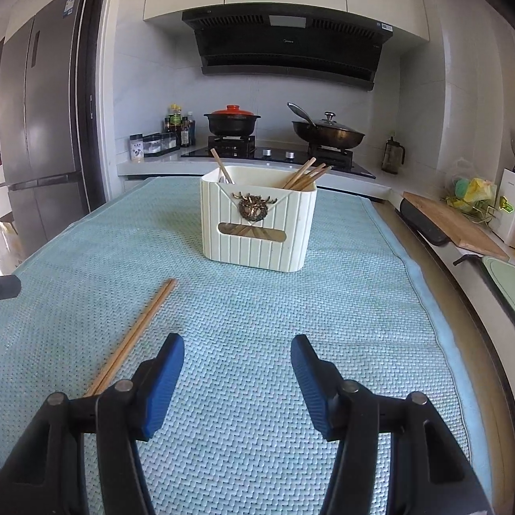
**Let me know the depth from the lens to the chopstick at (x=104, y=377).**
197 mm.

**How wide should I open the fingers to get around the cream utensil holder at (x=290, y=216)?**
151 mm.

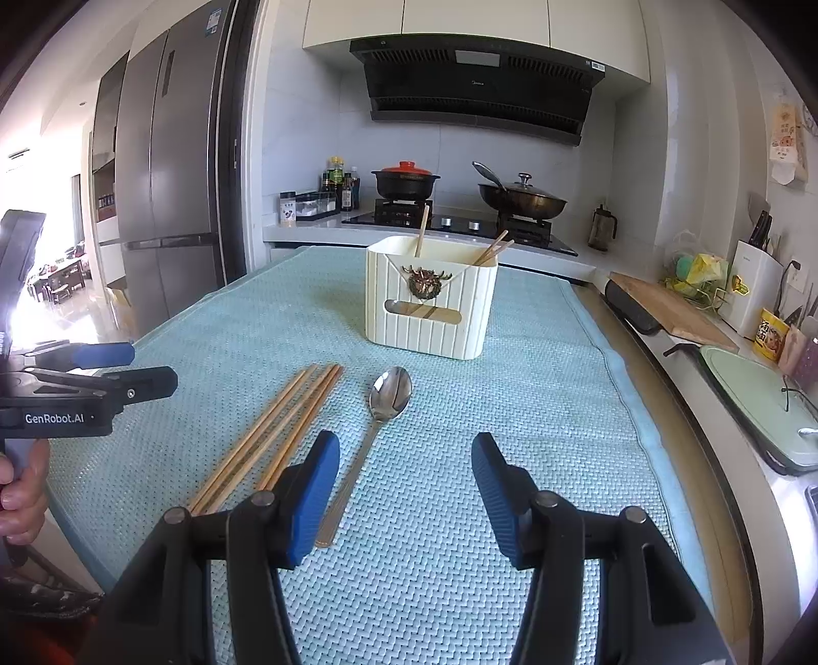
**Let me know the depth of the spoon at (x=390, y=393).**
306 mm.

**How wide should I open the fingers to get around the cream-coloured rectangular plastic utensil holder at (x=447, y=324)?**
151 mm.

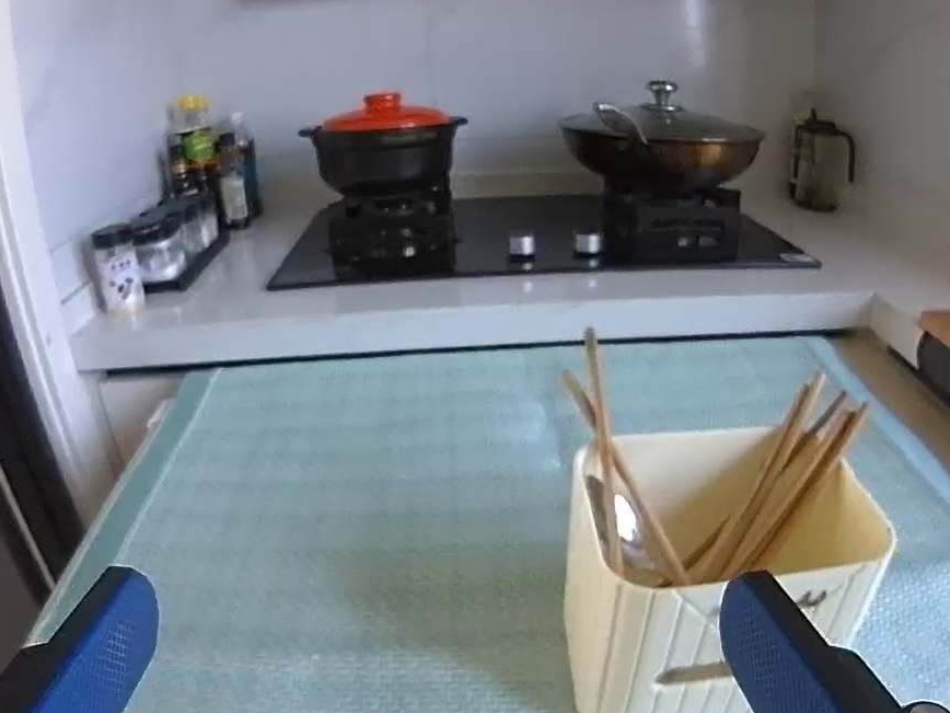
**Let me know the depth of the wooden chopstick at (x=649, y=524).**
362 mm.

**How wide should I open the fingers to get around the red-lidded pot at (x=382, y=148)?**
197 mm.

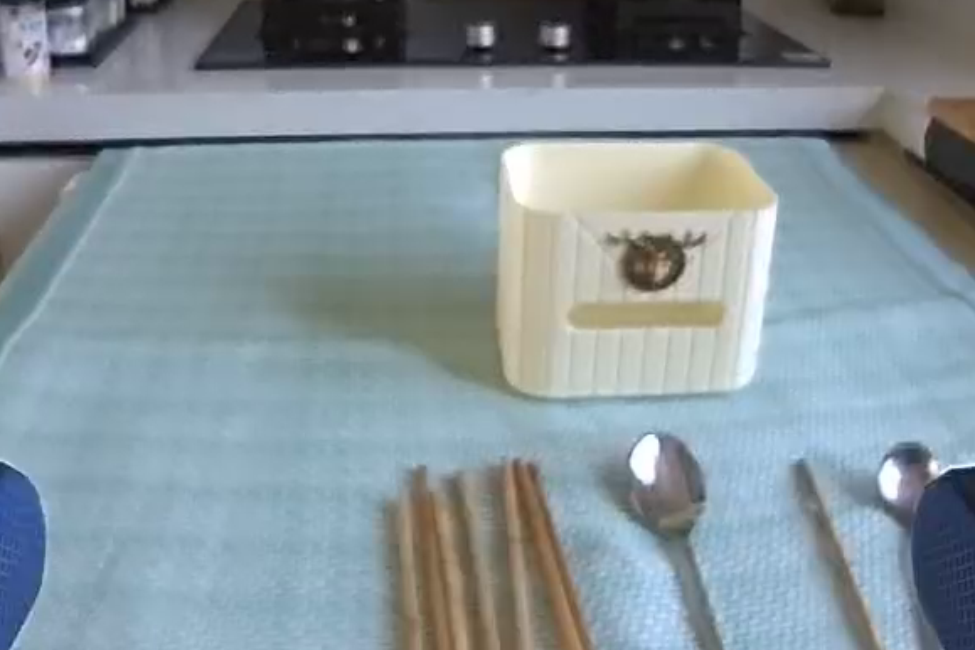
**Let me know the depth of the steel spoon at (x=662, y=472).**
516 mm.

